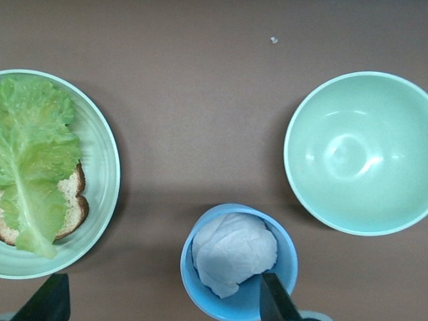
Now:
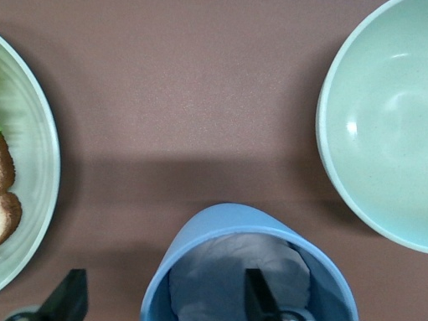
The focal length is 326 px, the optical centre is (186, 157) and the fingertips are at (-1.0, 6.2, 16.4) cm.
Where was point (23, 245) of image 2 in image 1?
[90, 231]
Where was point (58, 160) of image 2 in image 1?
[119, 174]
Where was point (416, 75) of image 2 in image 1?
[352, 125]
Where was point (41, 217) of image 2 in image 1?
[104, 212]
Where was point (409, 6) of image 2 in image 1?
[343, 83]
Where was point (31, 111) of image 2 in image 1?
[98, 141]
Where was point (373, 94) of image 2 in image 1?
[324, 134]
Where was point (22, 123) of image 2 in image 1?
[91, 149]
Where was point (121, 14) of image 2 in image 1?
[159, 78]
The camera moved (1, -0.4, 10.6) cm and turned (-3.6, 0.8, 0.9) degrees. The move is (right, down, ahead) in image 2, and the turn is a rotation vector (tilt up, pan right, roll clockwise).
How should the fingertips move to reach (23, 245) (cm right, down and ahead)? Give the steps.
In image 1: (90, 231)
Lens distortion: small
Corrected for the turn = (90, 231) rotated by (3.6, -0.8, -0.9) degrees = (87, 212)
Parallax in x = 87 − 23 = 64 px
Pixels from centre = 87 − 186 = -99 px
Depth = (focal length × move right − pixels from centre × move ahead) ÷ parallax = (326 × 1 − (-99) × 10.6) ÷ 64 = (326 − (-1049.4)) ÷ 64 = 1375.4 ÷ 64 = 21.5 cm
Right of the camera = (x − centre x) × depth ÷ focal length = (23 − 186) × 21.5 ÷ 326 = -10.8 cm
Down from the camera = (y − centre y) × depth ÷ focal length = (245 − 157) × 21.5 ÷ 326 = 5.8 cm
Offset = (right, down, depth) − fingertips = (-10.8, 5.8, 21.5) − (-1.0, 6.2, 16.4) = (-9.8, -0.4, 5.1) cm
If I closed now, would that point be between the fingertips? no
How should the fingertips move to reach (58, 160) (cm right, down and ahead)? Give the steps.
In image 1: (119, 174)
Lens distortion: small
Corrected for the turn = (119, 174) rotated by (3.6, -0.8, -0.9) degrees = (114, 155)
Parallax in x = 114 − 58 = 56 px
Pixels from centre = 114 − 186 = -72 px
Depth = (focal length × move right − pixels from centre × move ahead) ÷ parallax = (326 × 1 − (-72) × 10.6) ÷ 56 = (326 − (-763.2)) ÷ 56 = 1089.2 ÷ 56 = 19.4 cm
Right of the camera = (x − centre x) × depth ÷ focal length = (58 − 186) × 19.4 ÷ 326 = -7.6 cm
Down from the camera = (y − centre y) × depth ÷ focal length = (160 − 157) × 19.4 ÷ 326 = 0.2 cm
Offset = (right, down, depth) − fingertips = (-7.6, 0.2, 19.4) − (-1.0, 6.2, 16.4) = (-6.6, -6.0, 3.0) cm
If I closed now, would that point be between the fingertips? no
